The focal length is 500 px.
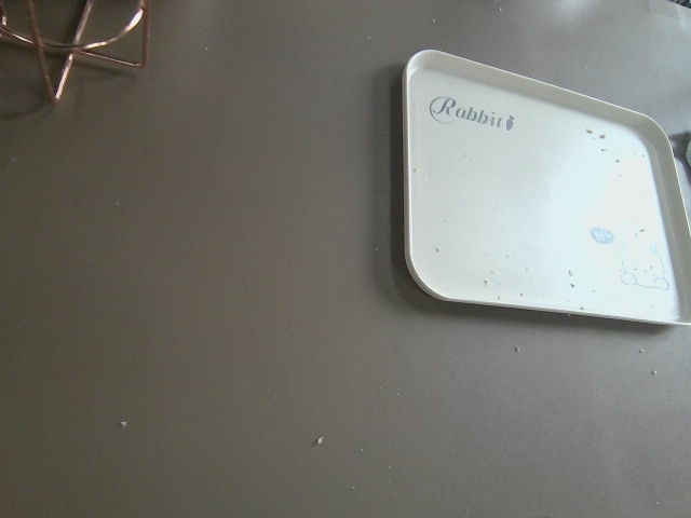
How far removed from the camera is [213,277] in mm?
314

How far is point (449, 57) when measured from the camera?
43.1 cm

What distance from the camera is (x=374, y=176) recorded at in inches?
14.99

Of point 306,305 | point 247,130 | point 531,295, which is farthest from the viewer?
point 531,295

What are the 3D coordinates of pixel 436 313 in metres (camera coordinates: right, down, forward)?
(0.066, 0.037, 0.365)

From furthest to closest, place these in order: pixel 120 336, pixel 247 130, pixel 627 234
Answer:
pixel 627 234, pixel 247 130, pixel 120 336

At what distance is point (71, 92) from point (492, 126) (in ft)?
1.071

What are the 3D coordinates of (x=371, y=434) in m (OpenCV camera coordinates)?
(0.017, 0.110, 0.320)

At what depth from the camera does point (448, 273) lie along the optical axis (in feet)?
1.230

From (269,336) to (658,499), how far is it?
1.077ft

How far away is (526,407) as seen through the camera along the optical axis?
368mm

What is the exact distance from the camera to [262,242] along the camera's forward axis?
1.092 feet

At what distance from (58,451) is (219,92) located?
0.807ft

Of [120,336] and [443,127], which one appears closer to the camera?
[120,336]

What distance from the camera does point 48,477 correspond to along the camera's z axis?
9.96 inches

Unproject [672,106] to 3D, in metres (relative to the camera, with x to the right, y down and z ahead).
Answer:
(0.363, -0.173, 0.556)

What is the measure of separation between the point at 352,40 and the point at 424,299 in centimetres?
22.2

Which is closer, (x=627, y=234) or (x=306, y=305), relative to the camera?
(x=306, y=305)

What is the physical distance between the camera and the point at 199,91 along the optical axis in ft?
1.148

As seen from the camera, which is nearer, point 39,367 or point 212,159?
point 39,367

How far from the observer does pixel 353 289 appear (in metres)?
0.346

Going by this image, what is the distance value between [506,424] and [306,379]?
0.498 feet

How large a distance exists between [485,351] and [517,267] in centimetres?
7.8
